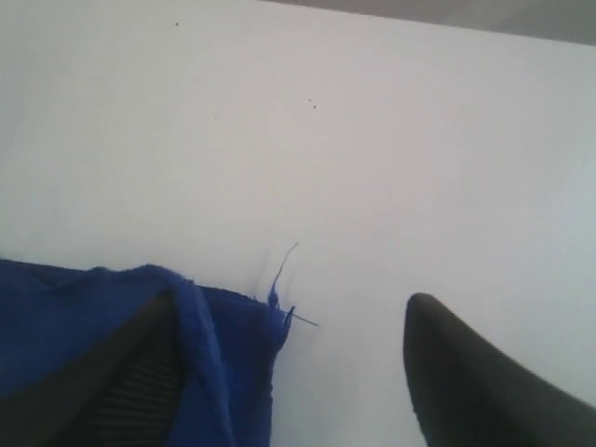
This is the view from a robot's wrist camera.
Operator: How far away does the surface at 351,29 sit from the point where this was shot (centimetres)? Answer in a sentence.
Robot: The estimated depth of the surface at 351,29 from the camera is 32.8 cm.
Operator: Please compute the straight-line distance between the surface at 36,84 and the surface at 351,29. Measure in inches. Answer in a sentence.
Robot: Measured in 3D, the distance from the surface at 36,84 to the surface at 351,29 is 8.5 in.
